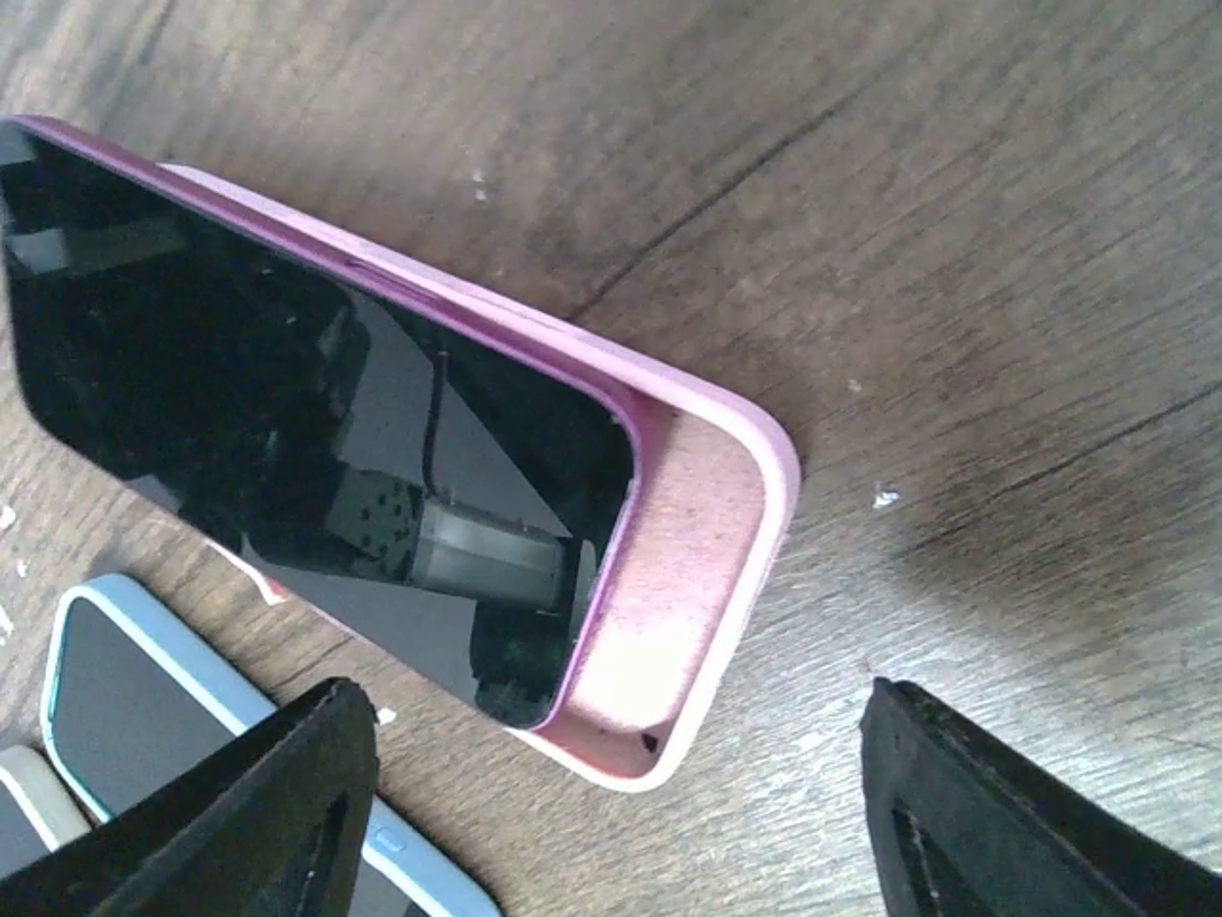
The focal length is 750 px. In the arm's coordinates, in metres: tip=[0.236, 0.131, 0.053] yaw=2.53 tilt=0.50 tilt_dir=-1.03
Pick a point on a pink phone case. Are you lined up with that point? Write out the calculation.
Pink phone case: pixel (707, 516)
Going straight down, the gripper lands at: (711, 618)
Gap right in the image: about -0.002 m
Gap up in the image: about 0.018 m
Image right, in the arm's axes = (cos(yaw), sin(yaw)) = (cos(2.53), sin(2.53)) = (-0.819, 0.574)
Image up, in the arm's axes = (-sin(yaw), cos(yaw)) = (-0.574, -0.819)
Move = gap right * image right + gap up * image up = -0.002 * (-0.819, 0.574) + 0.018 * (-0.574, -0.819) = (-0.009, -0.016) m
New position = tip + move = (0.236, 0.131) + (-0.009, -0.016) = (0.227, 0.115) m
Length of the move = sqrt((-0.009)^2 + (-0.016)^2) = 0.018 m
Lined up (within 0.02 m)? 0.018 < 0.02, so yes
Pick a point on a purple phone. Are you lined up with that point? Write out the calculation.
Purple phone: pixel (422, 469)
Going straight down, the gripper lands at: (711, 618)
Gap right in the image: about -0.047 m
Gap up in the image: about 0.024 m
Image right, in the arm's axes = (cos(yaw), sin(yaw)) = (cos(2.53), sin(2.53)) = (-0.819, 0.574)
Image up, in the arm's axes = (-sin(yaw), cos(yaw)) = (-0.574, -0.819)
Move = gap right * image right + gap up * image up = -0.047 * (-0.819, 0.574) + 0.024 * (-0.574, -0.819) = (0.025, -0.047) m
New position = tip + move = (0.236, 0.131) + (0.025, -0.047) = (0.261, 0.084) m
Length of the move = sqrt(0.025^2 + (-0.047)^2) = 0.053 m
Lined up (within 0.02 m)? 0.053 >= 0.02, so no
